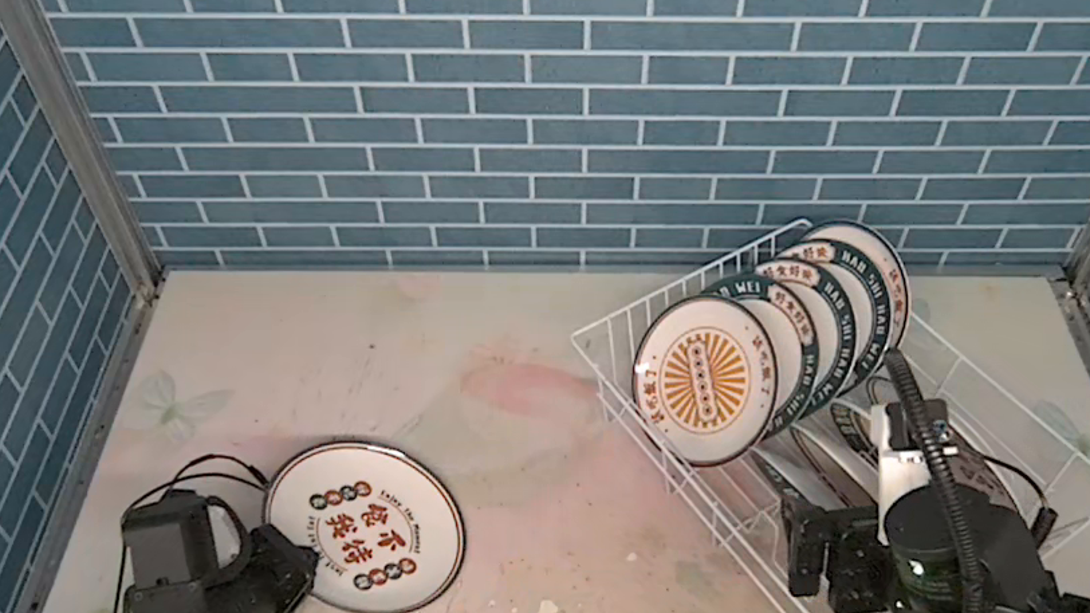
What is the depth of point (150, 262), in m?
1.249
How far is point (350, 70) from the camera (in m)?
1.049
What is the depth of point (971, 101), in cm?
108.3
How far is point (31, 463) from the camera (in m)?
1.026
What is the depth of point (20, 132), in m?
1.013
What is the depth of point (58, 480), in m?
1.089
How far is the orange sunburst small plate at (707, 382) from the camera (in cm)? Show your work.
Edges: (707, 298), (707, 467)
Physical size ~ 17.8 cm
Size in pixels = 467 - 298 = 169 px
Focal length ~ 990 px
Distance from the camera = focal length * physical size / size in pixels = 990 * 17.8 / 169 = 104.3 cm
